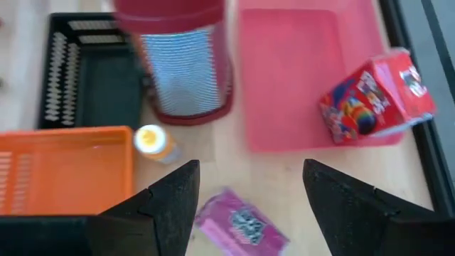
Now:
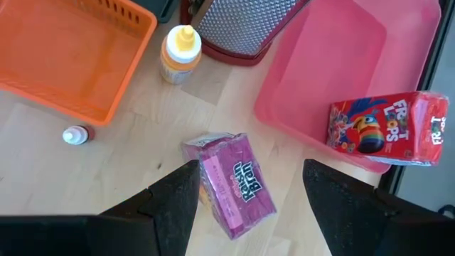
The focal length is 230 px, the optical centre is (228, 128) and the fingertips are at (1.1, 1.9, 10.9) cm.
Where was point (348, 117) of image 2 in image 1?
[335, 108]
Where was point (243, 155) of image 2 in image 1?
[235, 204]
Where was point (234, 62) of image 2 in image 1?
[210, 119]
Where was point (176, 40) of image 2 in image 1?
[143, 142]
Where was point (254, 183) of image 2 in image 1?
[257, 224]
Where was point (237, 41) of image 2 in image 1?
[199, 104]
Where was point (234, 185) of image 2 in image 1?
[238, 235]
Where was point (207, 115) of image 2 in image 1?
[212, 173]
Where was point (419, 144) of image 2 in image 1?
[405, 103]
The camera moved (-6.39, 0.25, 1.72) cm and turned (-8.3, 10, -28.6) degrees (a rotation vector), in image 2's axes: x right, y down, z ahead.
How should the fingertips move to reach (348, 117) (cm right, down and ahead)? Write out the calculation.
In image 1: (335, 108)
Lens distortion: small
With the camera's turn undone = (335, 108) rotated by (8.3, -10, 28.6) degrees = (296, 119)
Disparity in x = 296 - 348 = -52 px
Pixels from centre = 296 - 228 = 68 px
Depth = (focal length * move right - pixels from centre * move ahead) / disparity = (230 * (-6.39) - 68 * 1.72) / (-52) = (-1469.7 - 116.96) / (-52) = -1586.66 / (-52) = 30.5 cm
Right of the camera = (x - centre x) * depth / focal length = (348 - 228) * 30.5 / 230 = 15.9 cm
Down from the camera = (y - centre y) * depth / focal length = (117 - 128) * 30.5 / 230 = -1.5 cm
Offset = (right, down, depth) - fingertips = (15.9, -1.5, 30.5) - (1.1, 1.9, 10.9) = (14.8, -3.4, 19.6) cm
Would closing now pinch that exact spot? no
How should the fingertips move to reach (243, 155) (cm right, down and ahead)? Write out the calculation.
In image 1: (235, 204)
Lens distortion: small
With the camera's turn undone = (235, 204) rotated by (8.3, -10, 28.6) degrees = (168, 155)
Disparity in x = 168 - 243 = -75 px
Pixels from centre = 168 - 228 = -60 px
Depth = (focal length * move right - pixels from centre * move ahead) / disparity = (230 * (-6.39) - (-60) * 1.72) / (-75) = (-1469.7 - (-103.2)) / (-75) = -1366.5 / (-75) = 18.2 cm
Right of the camera = (x - centre x) * depth / focal length = (243 - 228) * 18.2 / 230 = 1.2 cm
Down from the camera = (y - centre y) * depth / focal length = (155 - 128) * 18.2 / 230 = 2.1 cm
Offset = (right, down, depth) - fingertips = (1.2, 2.1, 18.2) - (1.1, 1.9, 10.9) = (0.1, 0.2, 7.3) cm
Would closing now pinch that exact spot? no
